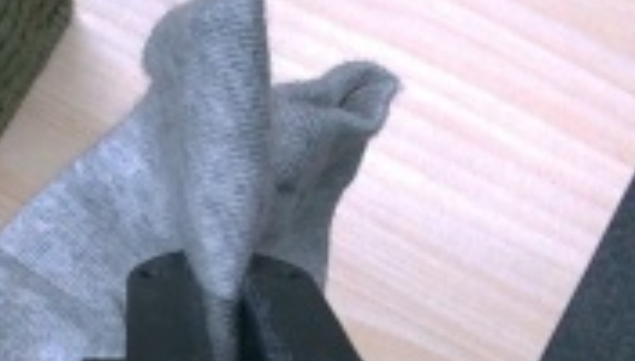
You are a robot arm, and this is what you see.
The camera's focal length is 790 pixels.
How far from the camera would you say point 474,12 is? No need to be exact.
~29 centimetres
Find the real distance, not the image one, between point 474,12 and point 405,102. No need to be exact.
~4 centimetres
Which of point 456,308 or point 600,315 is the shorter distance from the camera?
Point 456,308
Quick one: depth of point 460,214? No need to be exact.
~27 centimetres
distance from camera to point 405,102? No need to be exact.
~28 centimetres
